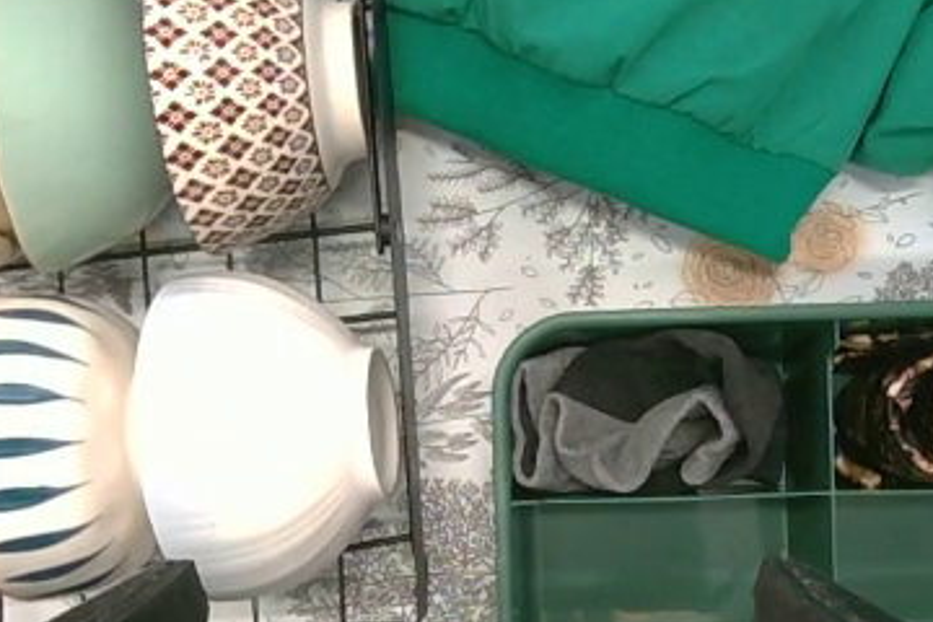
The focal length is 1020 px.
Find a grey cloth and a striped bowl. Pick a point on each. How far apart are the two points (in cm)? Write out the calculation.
Grey cloth: pixel (672, 408), depth ≈ 35.6 cm
Striped bowl: pixel (45, 498), depth ≈ 32.3 cm
Offset across the image ≈ 20.8 cm
Depth offset = 35.6 − 32.3 = 3.3 cm
Distance = √(offset across the image² + depth offset²) = √(20.8² + 3.3²) = 21.1 cm
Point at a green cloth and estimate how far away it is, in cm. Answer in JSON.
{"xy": [667, 11], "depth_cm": 36.8}
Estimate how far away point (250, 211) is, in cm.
35.1
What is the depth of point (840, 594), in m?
0.124
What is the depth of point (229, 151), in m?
0.331
